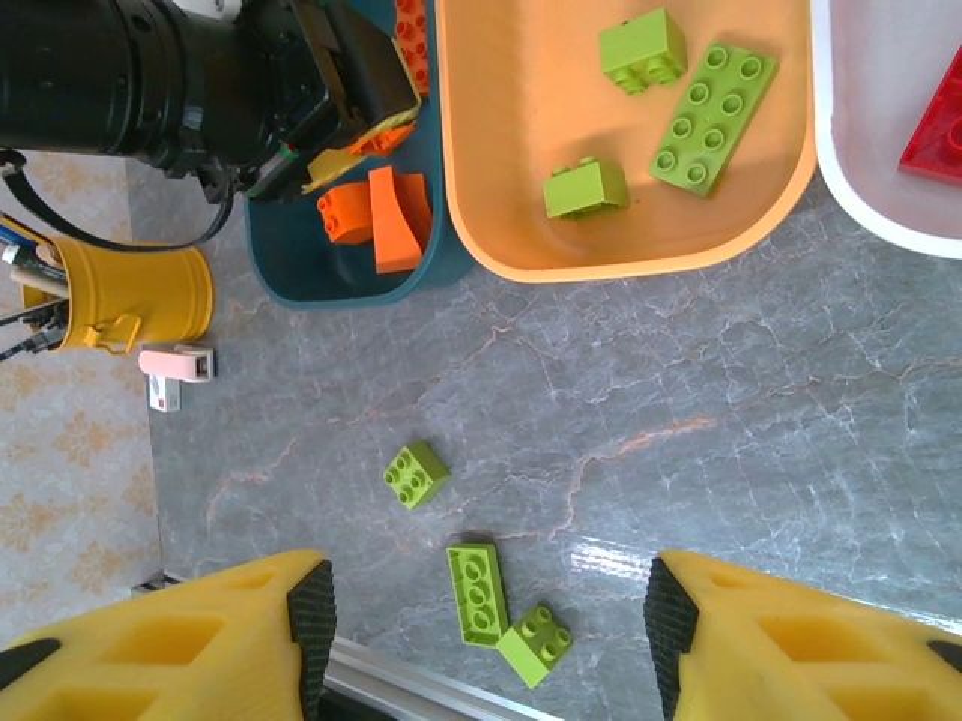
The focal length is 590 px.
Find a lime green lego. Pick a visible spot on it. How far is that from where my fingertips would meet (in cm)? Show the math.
Where the fingertips would meet: pixel (489, 576), depth ≈ 9.3 cm
Lime green lego: pixel (642, 51), depth ≈ 26.0 cm
Ahead = object depth - fingertip depth = 26.0 - 9.3 = 16.7 cm
Right of the fingertips ≈ 6.9 cm
Down from the fingertips ≈ -17.1 cm
Distance = √(ahead² + right² + down²) = √(16.7² + 6.9² + (-17.1)²) = 24.9 cm
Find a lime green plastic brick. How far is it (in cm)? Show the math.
Position in the image: (726, 90)
Edge pixels: (683, 102), (743, 132)
Size in pixels = √((743 - 683)² + (132 - 102)²) = 67 px
Physical size ≈ 3.2 cm
Depth = focal length × physical size / size in pixels = 590 × 3.2 / 67 = 28.2 cm
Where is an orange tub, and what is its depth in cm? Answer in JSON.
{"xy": [529, 104], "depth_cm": 32.9}
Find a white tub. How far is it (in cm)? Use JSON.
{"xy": [883, 53], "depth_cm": 23.5}
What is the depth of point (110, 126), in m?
0.199
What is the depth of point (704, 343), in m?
0.291
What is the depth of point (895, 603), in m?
0.255
